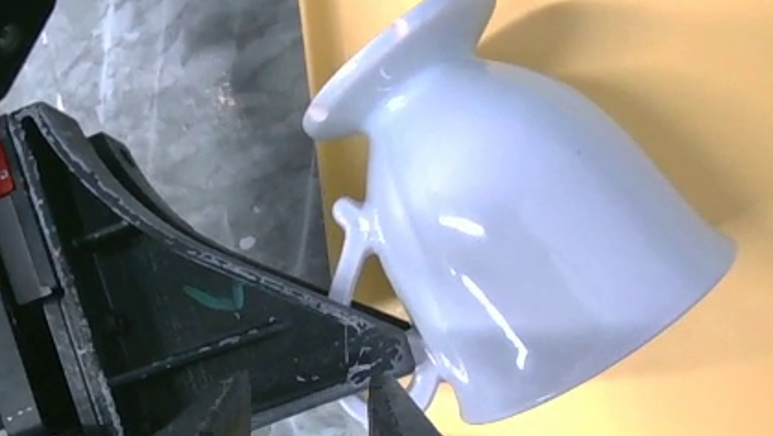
Should someone behind the camera, looking the same way, grab the white mug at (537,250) with their left or right hand if they want to reach across their body? -> Left.
Say the white mug is blown leftward. Does it drift toward the edge or the middle of the image? -> The middle.
Sweeping your eyes across from the right edge, would the yellow plastic tray at (722,2) be seen after or before the midpoint? -> Before.
The yellow plastic tray at (722,2) would end up on which side, right or left, if the picture were turned through 180°? -> Left.
